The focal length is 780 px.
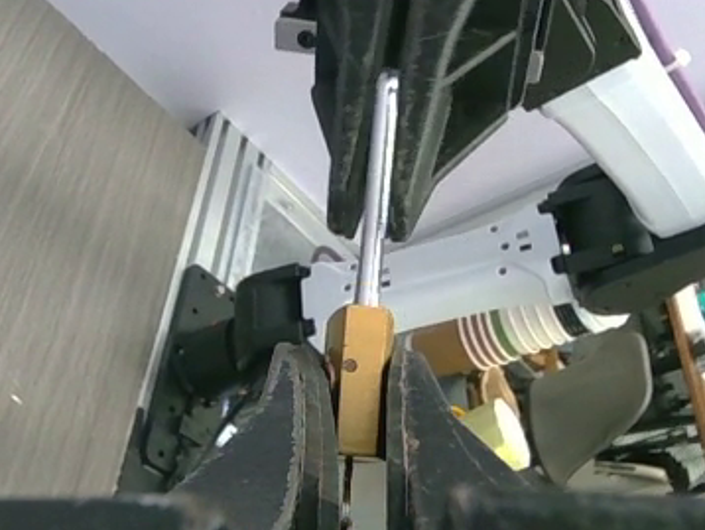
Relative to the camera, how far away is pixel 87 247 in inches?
25.08

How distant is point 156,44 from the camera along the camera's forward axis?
31.04 inches

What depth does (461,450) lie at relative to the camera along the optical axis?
8.9cm

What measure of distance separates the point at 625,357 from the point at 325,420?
2.32 m

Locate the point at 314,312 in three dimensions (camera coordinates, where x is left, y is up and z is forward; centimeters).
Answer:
(2.9, -3.6, 58.8)

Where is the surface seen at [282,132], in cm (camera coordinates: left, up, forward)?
(8.0, 15.1, 88.7)

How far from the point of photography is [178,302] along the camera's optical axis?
0.70m

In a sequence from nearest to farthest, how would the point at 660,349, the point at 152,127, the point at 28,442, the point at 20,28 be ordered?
the point at 28,442, the point at 20,28, the point at 152,127, the point at 660,349

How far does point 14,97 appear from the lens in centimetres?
62.8

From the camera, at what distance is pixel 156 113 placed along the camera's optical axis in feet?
2.54

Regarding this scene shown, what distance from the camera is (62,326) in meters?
0.59

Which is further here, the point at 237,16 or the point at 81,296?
the point at 237,16

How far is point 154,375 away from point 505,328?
1.484 ft

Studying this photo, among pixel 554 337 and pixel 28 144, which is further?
pixel 554 337

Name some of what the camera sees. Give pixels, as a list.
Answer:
- silver shackle [373, 205]

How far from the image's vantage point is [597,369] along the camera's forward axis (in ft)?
7.70

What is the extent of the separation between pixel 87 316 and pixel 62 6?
11.82 inches

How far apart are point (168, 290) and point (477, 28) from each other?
1.801 ft
